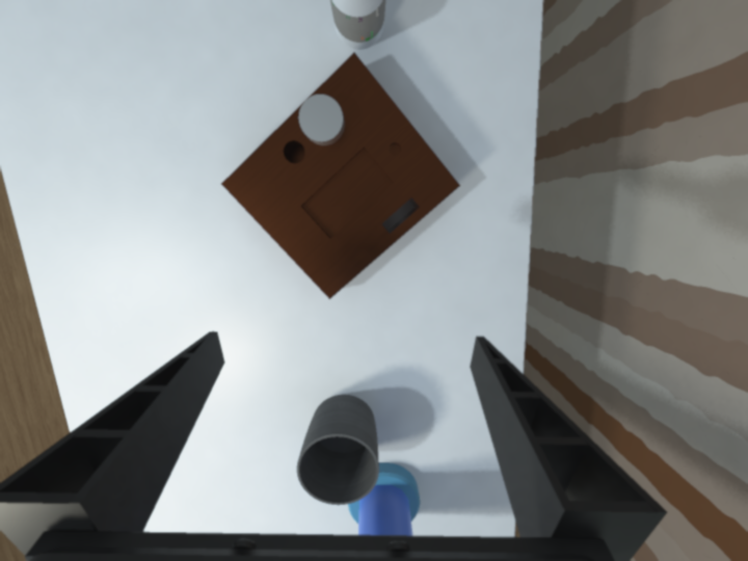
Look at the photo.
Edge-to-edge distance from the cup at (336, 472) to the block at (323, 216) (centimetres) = 12.6
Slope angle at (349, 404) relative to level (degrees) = 86
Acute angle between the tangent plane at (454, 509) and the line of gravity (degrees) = 90
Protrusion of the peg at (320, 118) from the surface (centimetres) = 1.9
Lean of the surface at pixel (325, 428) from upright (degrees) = 1
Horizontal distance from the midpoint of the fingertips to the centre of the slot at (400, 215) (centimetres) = 6.5
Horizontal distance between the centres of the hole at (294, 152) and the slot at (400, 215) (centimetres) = 11.5
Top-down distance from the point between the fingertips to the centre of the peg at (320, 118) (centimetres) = 13.9
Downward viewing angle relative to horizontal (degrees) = 78
